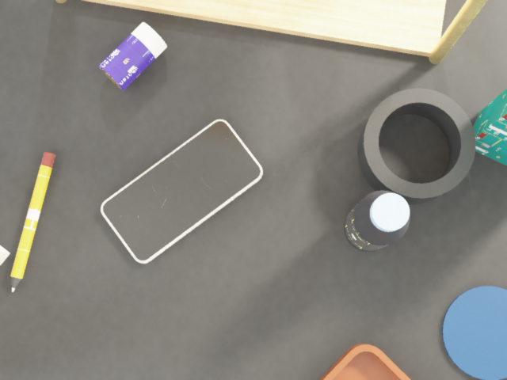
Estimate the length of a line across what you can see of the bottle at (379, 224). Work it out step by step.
True span: about 4.4 cm
Edges: (358, 203), (395, 240)
Span in pixels = sqrt((395 - 358)^2 + (240 - 203)^2) = 52 px
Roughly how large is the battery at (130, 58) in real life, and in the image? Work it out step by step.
True span: about 6.2 cm
Edges: (110, 79), (156, 33)
Span in pixels = sqrt((156 - 110)^2 + (79 - 33)^2) = 65 px
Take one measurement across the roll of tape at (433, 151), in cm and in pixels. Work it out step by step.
True span: about 10.4 cm
Edges: (364, 125), (471, 166)
Span in pixels = sqrt((471 - 364)^2 + (166 - 125)^2) = 115 px
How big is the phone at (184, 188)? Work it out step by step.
True span: about 14.9 cm
Edges: (119, 236), (244, 145)
Span in pixels = sqrt((244 - 119)^2 + (236 - 145)^2) = 155 px
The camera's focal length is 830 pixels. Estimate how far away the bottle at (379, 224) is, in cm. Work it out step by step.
Depth = focal length * true span / span in pixels = 830 * 4.4 / 52 = 70.2 cm
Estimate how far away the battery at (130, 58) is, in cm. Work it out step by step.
Depth = focal length * true span / span in pixels = 830 * 6.2 / 65 = 79.2 cm
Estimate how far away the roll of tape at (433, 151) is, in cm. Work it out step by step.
Depth = focal length * true span / span in pixels = 830 * 10.4 / 115 = 75.1 cm
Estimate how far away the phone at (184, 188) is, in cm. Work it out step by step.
Depth = focal length * true span / span in pixels = 830 * 14.9 / 155 = 79.8 cm
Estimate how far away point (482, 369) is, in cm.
77.7
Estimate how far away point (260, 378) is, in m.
0.780
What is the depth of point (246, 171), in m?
0.800
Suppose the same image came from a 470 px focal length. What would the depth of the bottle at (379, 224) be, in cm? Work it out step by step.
Depth = focal length * true span / span in pixels = 470 * 4.4 / 52 = 39.8 cm
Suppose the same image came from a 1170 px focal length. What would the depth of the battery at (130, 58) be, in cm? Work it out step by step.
Depth = focal length * true span / span in pixels = 1170 * 6.2 / 65 = 111.6 cm
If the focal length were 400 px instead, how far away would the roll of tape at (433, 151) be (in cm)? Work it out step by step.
Depth = focal length * true span / span in pixels = 400 * 10.4 / 115 = 36.2 cm
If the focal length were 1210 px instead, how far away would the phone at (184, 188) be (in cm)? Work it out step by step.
Depth = focal length * true span / span in pixels = 1210 * 14.9 / 155 = 116.3 cm
